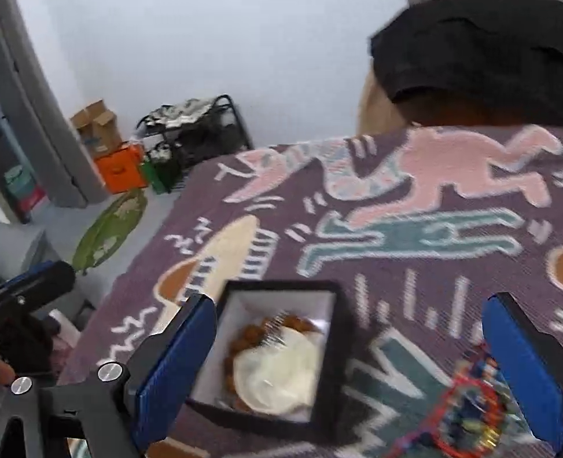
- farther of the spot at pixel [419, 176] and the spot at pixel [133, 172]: the spot at pixel [133, 172]
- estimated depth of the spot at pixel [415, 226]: 35.4 centimetres
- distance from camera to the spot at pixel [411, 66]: 52.9 centimetres
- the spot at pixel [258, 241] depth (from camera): 42.6 centimetres
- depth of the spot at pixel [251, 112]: 192.1 centimetres
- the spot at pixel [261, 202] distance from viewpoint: 48.5 centimetres
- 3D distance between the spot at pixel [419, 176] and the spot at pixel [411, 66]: 24.8 centimetres
